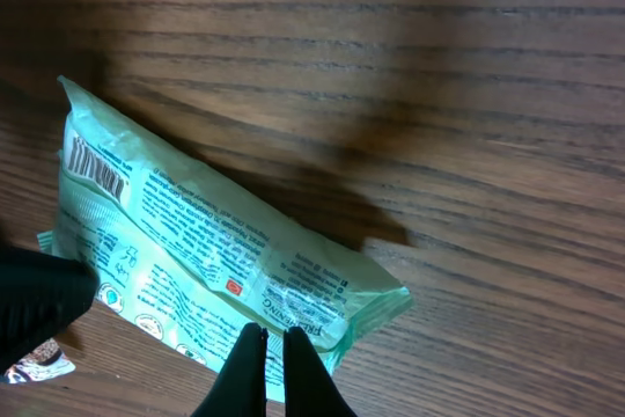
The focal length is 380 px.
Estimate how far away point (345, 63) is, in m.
0.103
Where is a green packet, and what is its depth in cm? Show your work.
Pixel: (208, 265)
Edge pixels: (60, 178), (348, 349)
Span in pixels = √((348 − 60)² + (349 − 178)²) = 335 px
Actual span ≈ 11.3 cm
Depth = focal length × actual span ÷ span in pixels = 380 × 11.3 ÷ 335 = 12.8 cm
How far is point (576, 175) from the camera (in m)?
0.100
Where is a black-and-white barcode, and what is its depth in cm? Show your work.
Pixel: (87, 163)
Edge pixels: (71, 149), (120, 198)
Span in pixels = √((120 − 71)² + (198 − 149)²) = 69 px
Actual span ≈ 2.3 cm
Depth = focal length × actual span ÷ span in pixels = 380 × 2.3 ÷ 69 = 12.7 cm
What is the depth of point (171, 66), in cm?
11.8
